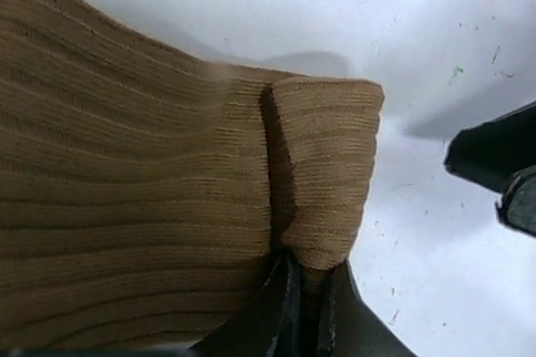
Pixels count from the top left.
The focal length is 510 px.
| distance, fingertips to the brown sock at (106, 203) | 2.4 in |
